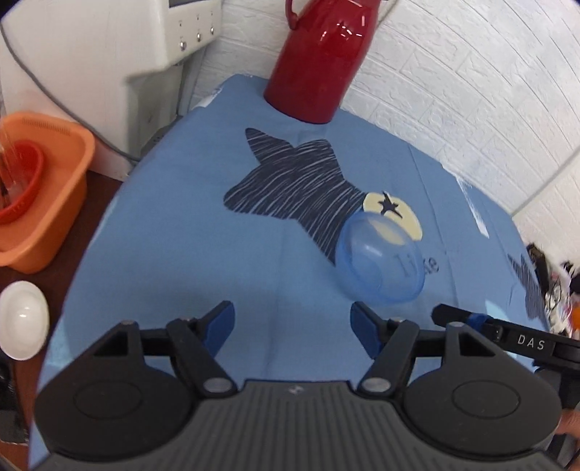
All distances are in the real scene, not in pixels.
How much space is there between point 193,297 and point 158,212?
9.2cm

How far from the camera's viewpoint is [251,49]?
0.44 metres

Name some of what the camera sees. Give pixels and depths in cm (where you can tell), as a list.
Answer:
- bowl [380,260]: 31.2 cm
- orange plastic basin [61,170]

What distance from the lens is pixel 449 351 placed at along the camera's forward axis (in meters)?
0.07

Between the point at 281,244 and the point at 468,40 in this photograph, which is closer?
the point at 281,244

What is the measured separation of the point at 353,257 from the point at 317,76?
0.978ft

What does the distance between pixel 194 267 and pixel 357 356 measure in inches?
6.62

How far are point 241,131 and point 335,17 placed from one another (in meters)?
0.23

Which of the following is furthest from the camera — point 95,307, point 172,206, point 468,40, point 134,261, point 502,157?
point 502,157

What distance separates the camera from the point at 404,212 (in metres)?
0.39

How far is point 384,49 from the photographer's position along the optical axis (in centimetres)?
41.5

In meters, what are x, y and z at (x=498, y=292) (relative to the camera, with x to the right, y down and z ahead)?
(0.371, 0.095, 0.397)

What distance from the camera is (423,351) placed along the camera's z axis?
8.7 centimetres

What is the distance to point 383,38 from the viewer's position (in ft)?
1.30

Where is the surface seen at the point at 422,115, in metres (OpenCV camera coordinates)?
(0.276, -0.281, 0.516)

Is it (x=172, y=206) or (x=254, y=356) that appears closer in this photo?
(x=254, y=356)

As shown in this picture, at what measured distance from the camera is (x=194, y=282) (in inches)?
8.42

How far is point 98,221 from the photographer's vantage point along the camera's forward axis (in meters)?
0.37
